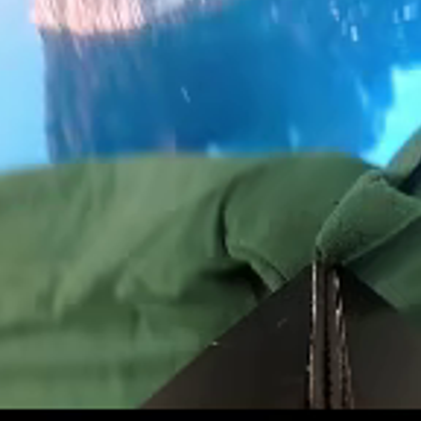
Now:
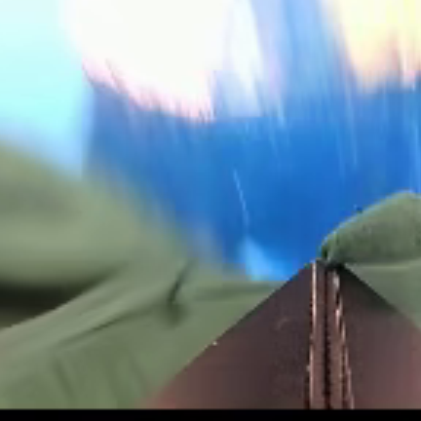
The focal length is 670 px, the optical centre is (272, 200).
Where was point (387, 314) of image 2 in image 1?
on the gripper
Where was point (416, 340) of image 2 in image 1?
on the gripper
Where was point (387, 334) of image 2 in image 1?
on the gripper
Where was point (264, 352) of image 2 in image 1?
on the gripper
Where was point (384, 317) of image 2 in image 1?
on the gripper
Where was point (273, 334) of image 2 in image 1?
on the gripper
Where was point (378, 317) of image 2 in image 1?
on the gripper
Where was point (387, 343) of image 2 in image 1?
on the gripper
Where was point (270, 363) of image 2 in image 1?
on the gripper
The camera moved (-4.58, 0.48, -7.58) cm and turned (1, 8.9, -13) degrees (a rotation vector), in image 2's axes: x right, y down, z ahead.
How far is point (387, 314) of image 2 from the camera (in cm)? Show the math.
Match in image 1: it moves with the camera, so can't triangulate
Estimated depth ≈ 12.9 cm
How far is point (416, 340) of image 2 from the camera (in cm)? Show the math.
Match in image 1: it moves with the camera, so can't triangulate
Estimated depth ≈ 11.8 cm
